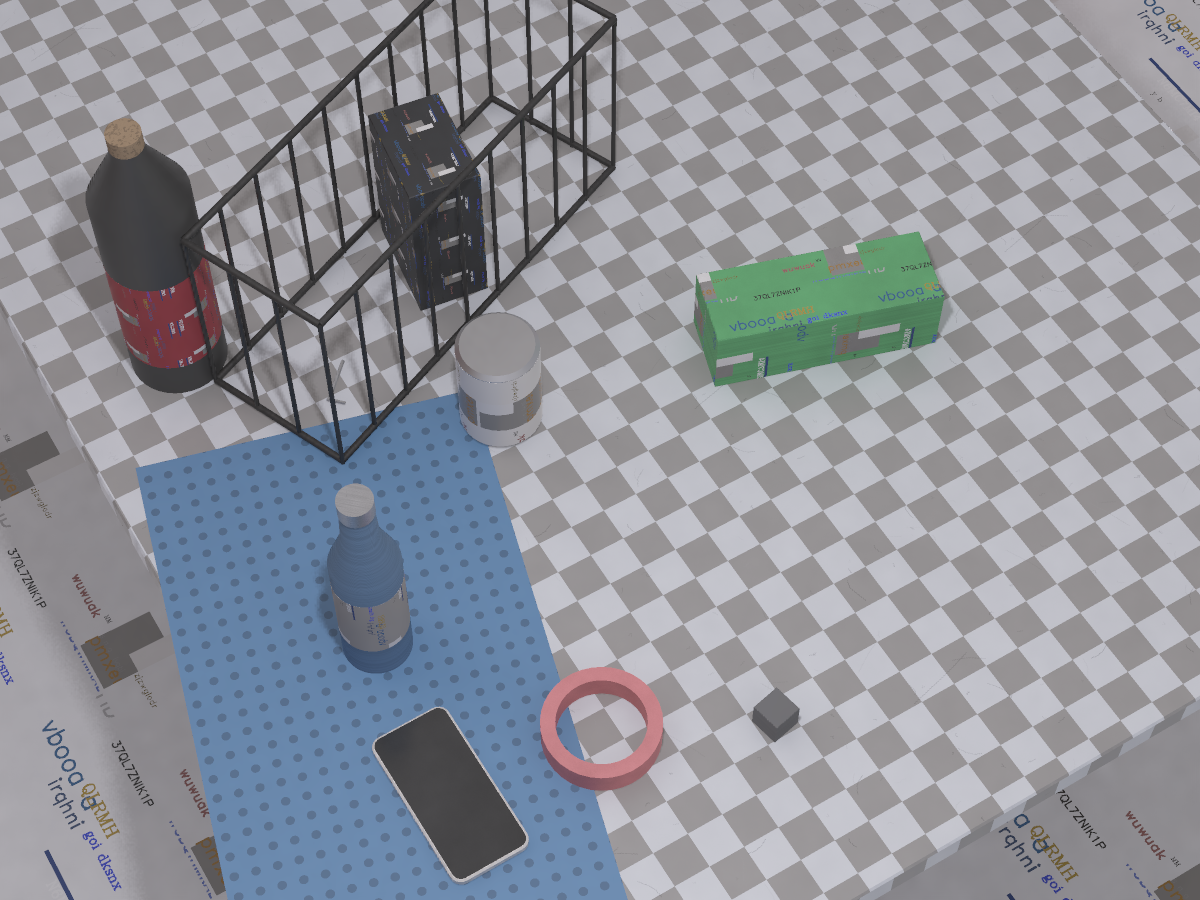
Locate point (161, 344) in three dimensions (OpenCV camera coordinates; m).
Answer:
(-0.384, -0.092, 2.114)

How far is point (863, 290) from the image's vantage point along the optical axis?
215.1cm

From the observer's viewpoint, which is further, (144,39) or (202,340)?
(144,39)

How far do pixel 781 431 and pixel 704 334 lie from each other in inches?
4.47

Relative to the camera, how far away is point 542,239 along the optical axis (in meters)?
2.263

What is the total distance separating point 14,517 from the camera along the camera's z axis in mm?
2901

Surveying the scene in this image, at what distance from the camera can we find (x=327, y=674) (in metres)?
2.026

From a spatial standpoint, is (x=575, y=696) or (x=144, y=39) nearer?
(x=575, y=696)

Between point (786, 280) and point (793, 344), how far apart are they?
0.189 feet

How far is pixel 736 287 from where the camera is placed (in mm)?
2153

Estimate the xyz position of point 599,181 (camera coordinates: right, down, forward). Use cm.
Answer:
(0.0, -25.6, 230.1)

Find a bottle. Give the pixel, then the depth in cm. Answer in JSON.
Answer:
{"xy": [153, 262], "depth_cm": 201.6}

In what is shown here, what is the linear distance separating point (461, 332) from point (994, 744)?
0.570 m

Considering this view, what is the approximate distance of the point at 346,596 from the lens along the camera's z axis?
6.302ft

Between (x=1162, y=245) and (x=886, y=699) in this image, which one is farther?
(x=1162, y=245)

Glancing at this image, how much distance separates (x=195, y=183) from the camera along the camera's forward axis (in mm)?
2309

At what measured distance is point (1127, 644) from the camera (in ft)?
6.700

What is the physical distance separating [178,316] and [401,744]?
424mm
